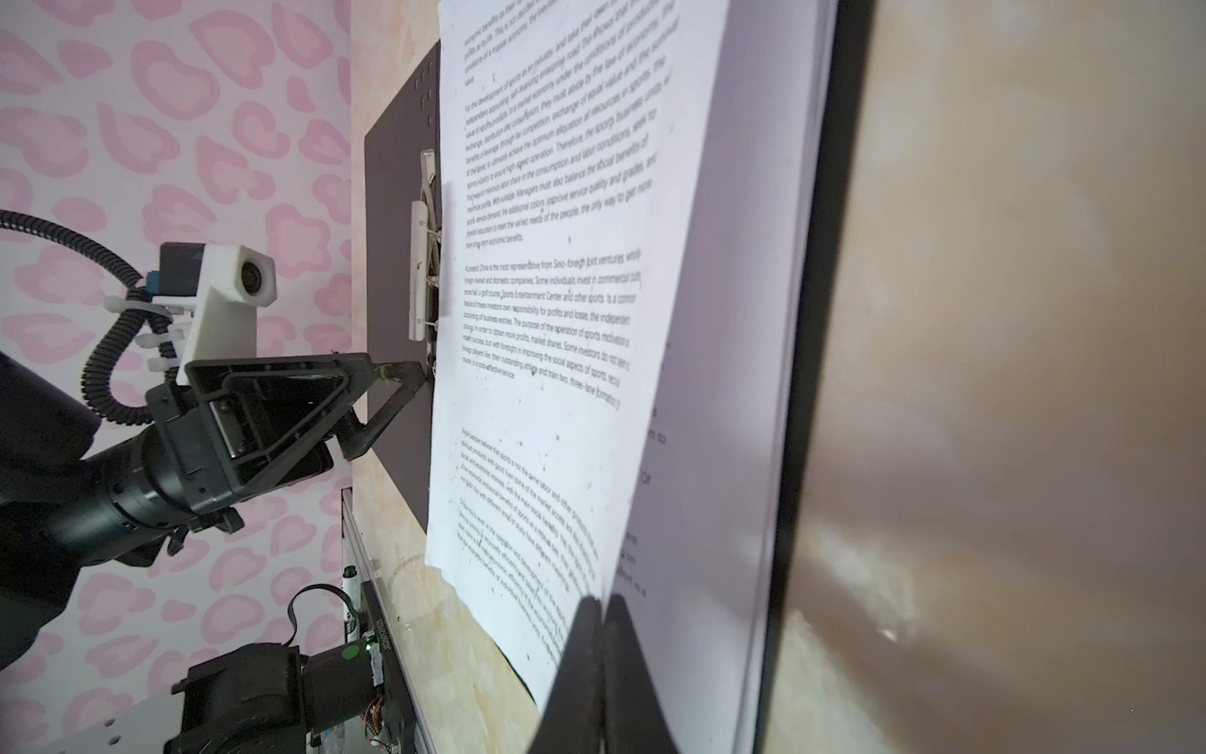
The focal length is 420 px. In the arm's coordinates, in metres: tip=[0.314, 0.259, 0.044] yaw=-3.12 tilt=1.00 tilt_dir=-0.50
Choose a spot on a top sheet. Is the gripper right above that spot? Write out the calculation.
Top sheet: pixel (554, 293)
Spot straight below the gripper: (686, 578)
Offset right in the picture ≈ -0.061 m
Offset up in the picture ≈ 0.078 m
Picture right, in the arm's axes = (cos(yaw), sin(yaw)) = (cos(-3.12), sin(-3.12)) = (-1.000, -0.022)
Picture up, in the arm's axes = (-sin(yaw), cos(yaw)) = (0.022, -1.000)
Move = offset right * picture right + offset up * picture up = -0.061 * (-1.000, -0.022) + 0.078 * (0.022, -1.000) = (0.063, -0.077) m
Goal = tip + move = (0.314, 0.259) + (0.063, -0.077) = (0.377, 0.182) m
Length of the move = sqrt(0.063^2 + (-0.077)^2) = 0.099 m
Lined up (within 0.02 m)? 0.099 >= 0.02, so no
